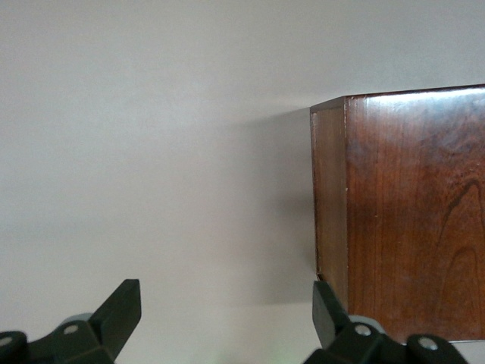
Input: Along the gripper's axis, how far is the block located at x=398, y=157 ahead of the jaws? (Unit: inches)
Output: 8.0 in
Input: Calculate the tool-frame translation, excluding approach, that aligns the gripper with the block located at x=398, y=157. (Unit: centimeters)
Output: Right: 19.9 cm, up: 7.9 cm
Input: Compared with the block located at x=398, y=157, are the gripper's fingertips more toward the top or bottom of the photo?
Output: Bottom
